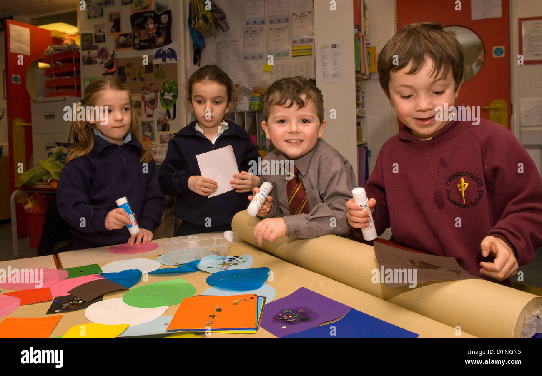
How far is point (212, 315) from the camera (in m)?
0.68
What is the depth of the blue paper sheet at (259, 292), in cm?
78.6
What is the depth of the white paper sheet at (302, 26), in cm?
339.5
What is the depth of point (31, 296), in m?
0.81
